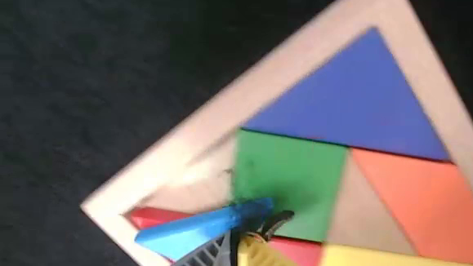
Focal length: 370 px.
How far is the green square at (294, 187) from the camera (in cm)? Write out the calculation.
Actual span ~ 3.5 cm
Edges: (232, 177), (337, 194)
Span in pixels = sqrt((337 - 232)**2 + (194 - 177)**2) = 106 px
Depth = focal length * actual span / span in pixels = 370 * 3.5 / 106 = 12.2 cm
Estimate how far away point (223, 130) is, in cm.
11.4
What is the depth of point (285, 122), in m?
0.112
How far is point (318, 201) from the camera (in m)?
0.122
